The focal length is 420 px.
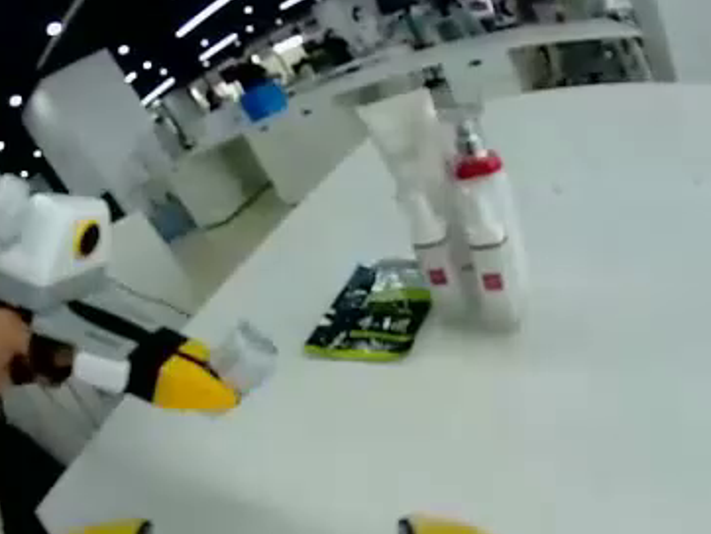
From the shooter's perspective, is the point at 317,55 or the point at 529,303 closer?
the point at 529,303

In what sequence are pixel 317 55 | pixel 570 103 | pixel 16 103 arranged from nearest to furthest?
pixel 570 103, pixel 16 103, pixel 317 55

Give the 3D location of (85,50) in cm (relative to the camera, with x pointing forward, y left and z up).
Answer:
(351.6, 285.9, 270.4)

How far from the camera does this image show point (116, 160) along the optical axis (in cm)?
376.1

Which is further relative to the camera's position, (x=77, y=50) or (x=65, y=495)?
(x=77, y=50)

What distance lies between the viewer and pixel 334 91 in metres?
2.797

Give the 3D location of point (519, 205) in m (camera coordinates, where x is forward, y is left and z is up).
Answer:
(0.472, -0.201, 0.081)

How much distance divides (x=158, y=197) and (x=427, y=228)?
414.3 cm

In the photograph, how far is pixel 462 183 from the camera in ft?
0.983

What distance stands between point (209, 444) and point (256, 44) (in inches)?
229.19

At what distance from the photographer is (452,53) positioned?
2.257 meters

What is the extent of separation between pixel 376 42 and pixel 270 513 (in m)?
5.981

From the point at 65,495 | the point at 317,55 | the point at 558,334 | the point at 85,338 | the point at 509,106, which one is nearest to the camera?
the point at 85,338

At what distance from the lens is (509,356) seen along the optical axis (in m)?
0.294

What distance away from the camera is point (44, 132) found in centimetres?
346.9

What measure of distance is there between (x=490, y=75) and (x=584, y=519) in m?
2.249

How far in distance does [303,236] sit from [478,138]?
1.320 ft

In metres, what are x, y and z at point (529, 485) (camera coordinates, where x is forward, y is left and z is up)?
(0.203, -0.109, -0.121)

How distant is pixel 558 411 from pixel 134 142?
4.703 meters

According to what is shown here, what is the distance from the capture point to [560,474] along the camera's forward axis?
0.200m

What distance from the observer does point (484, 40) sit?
2510 mm

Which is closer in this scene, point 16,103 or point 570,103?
point 570,103

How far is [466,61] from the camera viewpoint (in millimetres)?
1988
